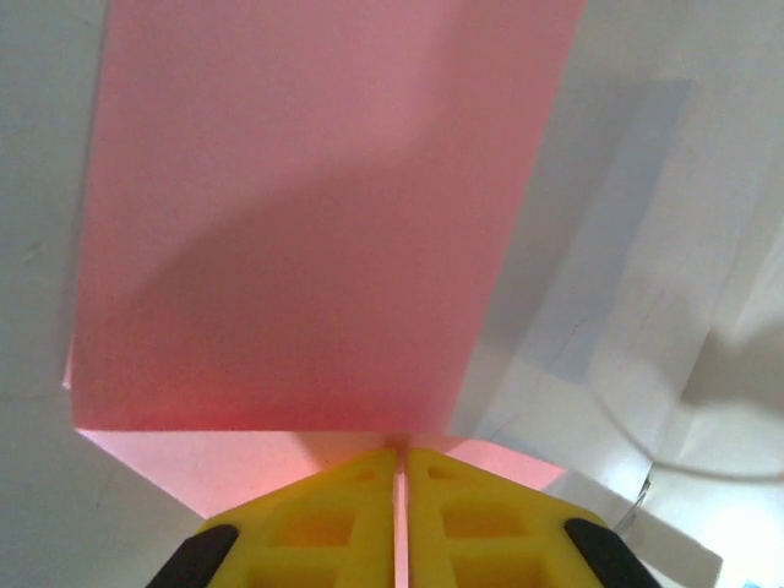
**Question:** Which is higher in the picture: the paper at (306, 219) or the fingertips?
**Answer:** the paper at (306, 219)

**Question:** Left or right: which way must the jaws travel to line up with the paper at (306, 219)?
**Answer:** left

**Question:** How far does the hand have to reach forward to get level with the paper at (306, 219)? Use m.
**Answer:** approx. 0.010m

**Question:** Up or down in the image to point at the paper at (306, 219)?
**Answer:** up

